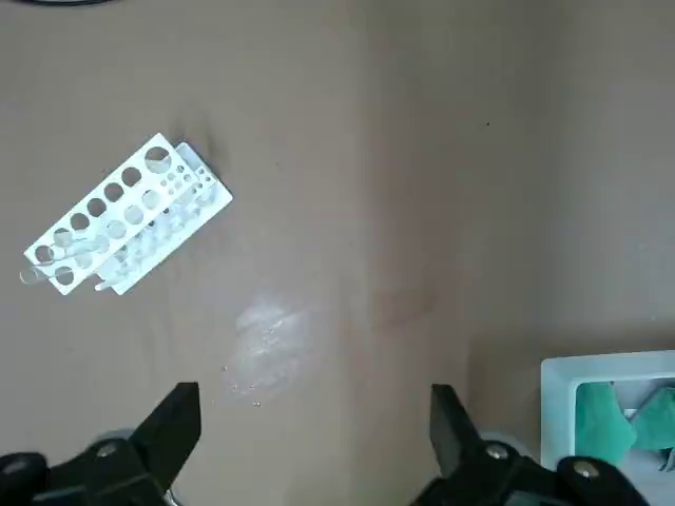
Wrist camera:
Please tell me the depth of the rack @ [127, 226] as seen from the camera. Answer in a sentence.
The rack @ [127, 226] lies at roughly 48.2 centimetres from the camera.

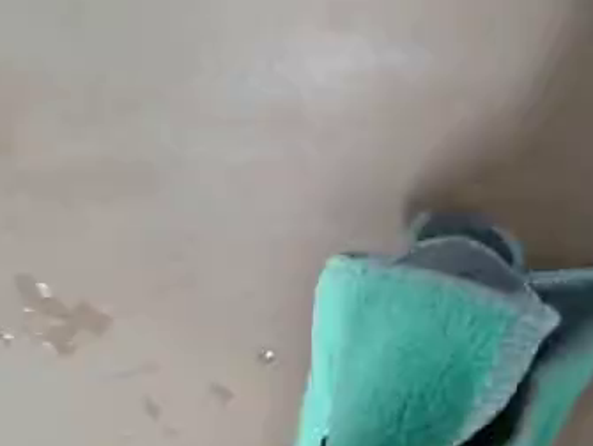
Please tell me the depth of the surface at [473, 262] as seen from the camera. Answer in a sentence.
The surface at [473, 262] lies at roughly 17.3 centimetres from the camera.

